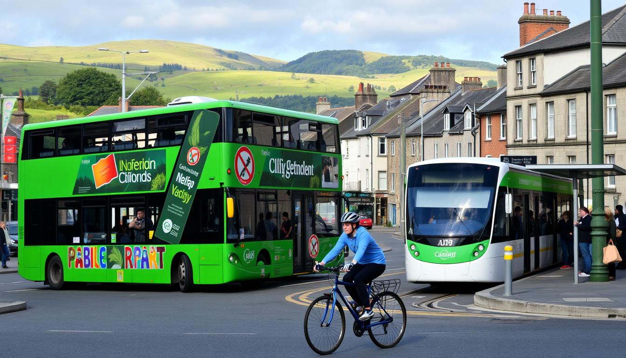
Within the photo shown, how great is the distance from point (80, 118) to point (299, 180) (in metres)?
5.80

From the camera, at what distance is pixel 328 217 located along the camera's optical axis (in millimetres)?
23188

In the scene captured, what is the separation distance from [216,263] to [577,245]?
8.02m

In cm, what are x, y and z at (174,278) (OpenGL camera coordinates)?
(-327, -233, -2016)

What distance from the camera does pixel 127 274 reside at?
68.5 feet

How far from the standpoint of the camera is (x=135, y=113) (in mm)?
20734

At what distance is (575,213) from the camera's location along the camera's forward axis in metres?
19.1

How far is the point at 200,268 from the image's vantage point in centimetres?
1952

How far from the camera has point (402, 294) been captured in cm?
1925

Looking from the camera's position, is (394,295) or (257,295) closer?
(394,295)

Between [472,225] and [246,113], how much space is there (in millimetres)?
5769

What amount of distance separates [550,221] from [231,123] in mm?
10889

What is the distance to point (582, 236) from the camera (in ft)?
66.2

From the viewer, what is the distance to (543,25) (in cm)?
5881

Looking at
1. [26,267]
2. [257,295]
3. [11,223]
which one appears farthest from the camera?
[11,223]

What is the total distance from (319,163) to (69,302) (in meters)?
7.49

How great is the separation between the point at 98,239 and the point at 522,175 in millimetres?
10798

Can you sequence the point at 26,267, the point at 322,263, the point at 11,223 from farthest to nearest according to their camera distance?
the point at 11,223, the point at 26,267, the point at 322,263

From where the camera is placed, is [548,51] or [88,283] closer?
[88,283]

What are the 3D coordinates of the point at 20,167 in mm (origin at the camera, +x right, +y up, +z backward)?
(-8028, 313, -23438)

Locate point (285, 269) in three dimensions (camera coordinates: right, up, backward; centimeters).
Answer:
(-68, -226, -2133)

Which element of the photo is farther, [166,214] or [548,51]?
[548,51]

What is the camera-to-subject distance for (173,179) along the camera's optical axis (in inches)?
788
